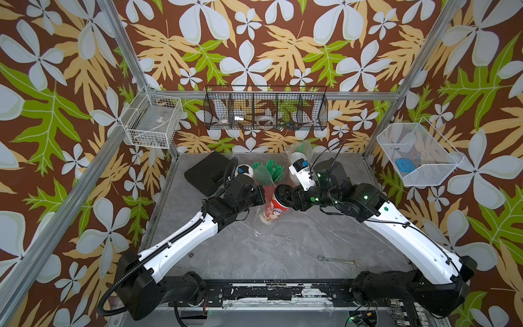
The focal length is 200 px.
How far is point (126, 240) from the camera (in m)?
0.815
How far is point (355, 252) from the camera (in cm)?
86.6
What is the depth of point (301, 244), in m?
0.888
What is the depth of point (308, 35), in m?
0.770
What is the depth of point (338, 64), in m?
0.857
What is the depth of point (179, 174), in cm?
114.9
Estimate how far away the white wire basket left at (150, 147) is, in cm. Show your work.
Actual span ≈ 14.6 cm
Endpoints: (131, 145), (168, 149)
Apparent span = √((168 - 131)² + (149 - 145)²) = 37 px
Distance = focal length · actual span / apparent span = 200 · 14.6 / 37 = 78.9 cm
